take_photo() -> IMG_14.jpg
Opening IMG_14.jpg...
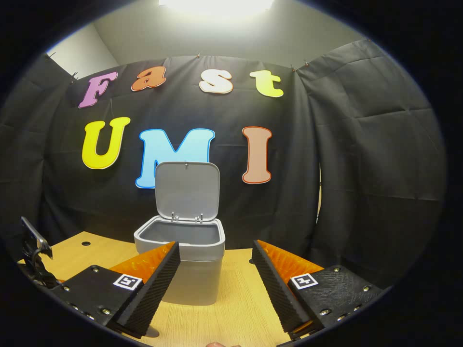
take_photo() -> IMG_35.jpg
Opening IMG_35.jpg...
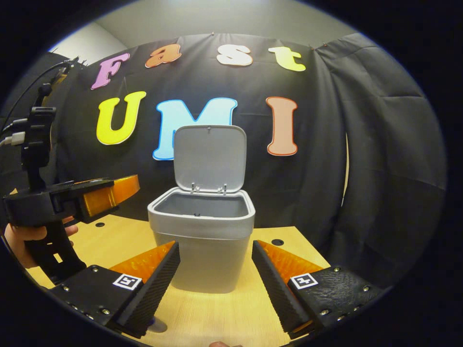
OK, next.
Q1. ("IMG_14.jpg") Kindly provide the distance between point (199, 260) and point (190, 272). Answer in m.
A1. 0.046 m

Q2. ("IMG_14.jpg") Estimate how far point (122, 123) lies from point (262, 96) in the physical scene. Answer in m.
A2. That's roughly 0.755 m.

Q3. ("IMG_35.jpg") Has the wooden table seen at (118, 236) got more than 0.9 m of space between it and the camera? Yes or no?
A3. No.

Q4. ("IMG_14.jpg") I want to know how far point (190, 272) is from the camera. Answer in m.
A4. It's roughly 0.250 m from the lens.

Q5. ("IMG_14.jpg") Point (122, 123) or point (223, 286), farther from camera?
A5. Farther: point (122, 123)

